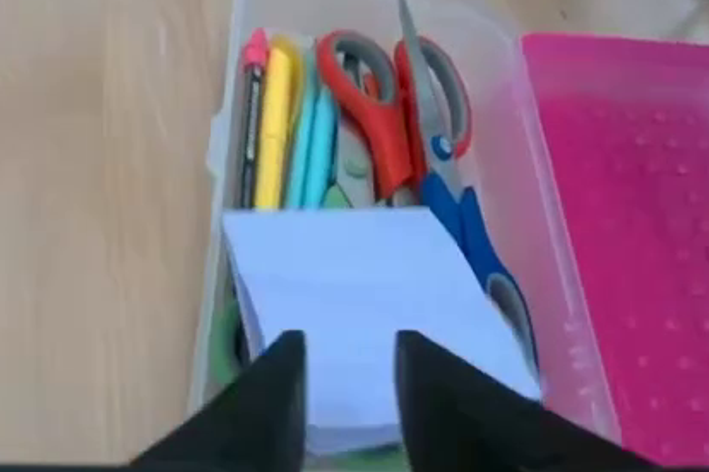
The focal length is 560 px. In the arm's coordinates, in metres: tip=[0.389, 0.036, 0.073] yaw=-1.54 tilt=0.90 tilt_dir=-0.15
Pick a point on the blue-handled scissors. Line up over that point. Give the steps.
Blue-handled scissors: at (451, 199)
Where the gripper would land: (270, 436)
Offset right in the image ≈ 0.065 m
Offset up in the image ≈ 0.086 m
Image right, in the arm's axes = (cos(yaw), sin(yaw)) = (cos(-1.54), sin(-1.54)) = (0.031, -1.000)
Image up, in the arm's axes = (-sin(yaw), cos(yaw)) = (1.000, 0.031)
Move = offset right × image right + offset up × image up = 0.065 × (0.031, -1.000) + 0.086 × (1.000, 0.031) = (0.088, -0.062) m
Target = tip + move = (0.389, 0.036) + (0.088, -0.062) = (0.477, -0.026) m
Distance to move = √(0.088² + (-0.062)²) = 0.108 m
Lined up already (within 0.02 m)? 0.108 ≥ 0.02, so no
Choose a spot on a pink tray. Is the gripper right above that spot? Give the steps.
Pink tray: at (697, 182)
Where the gripper would land: (270, 436)
Offset right in the image ≈ 0.217 m
Offset up in the image ≈ 0.131 m
Image right, in the arm's axes = (cos(yaw), sin(yaw)) = (cos(-1.54), sin(-1.54)) = (0.031, -1.000)
Image up, in the arm's axes = (-sin(yaw), cos(yaw)) = (1.000, 0.031)
Move = offset right × image right + offset up × image up = 0.217 × (0.031, -1.000) + 0.131 × (1.000, 0.031) = (0.138, -0.213) m
Target = tip + move = (0.389, 0.036) + (0.138, -0.213) = (0.527, -0.177) m
Distance to move = √(0.138² + (-0.213)²) = 0.254 m
Lined up (within 0.02 m)? 0.254 ≥ 0.02, so no
